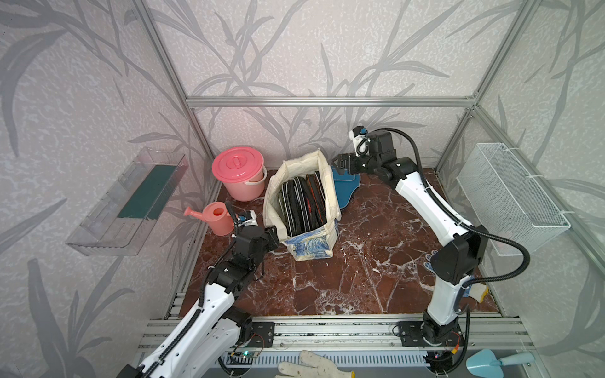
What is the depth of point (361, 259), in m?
0.917
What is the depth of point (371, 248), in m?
0.949
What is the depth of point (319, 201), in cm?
89.3
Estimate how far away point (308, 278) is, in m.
0.873
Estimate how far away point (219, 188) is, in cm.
116.8
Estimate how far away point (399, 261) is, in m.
0.918
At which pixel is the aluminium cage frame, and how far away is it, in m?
(213, 174), 0.964 m
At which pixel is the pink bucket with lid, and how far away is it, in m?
(242, 171), 0.974 m
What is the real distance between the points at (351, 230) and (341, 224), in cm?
5.1
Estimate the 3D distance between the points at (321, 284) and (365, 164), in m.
0.474
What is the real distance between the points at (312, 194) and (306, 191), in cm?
2.6
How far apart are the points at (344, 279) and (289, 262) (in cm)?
21.9
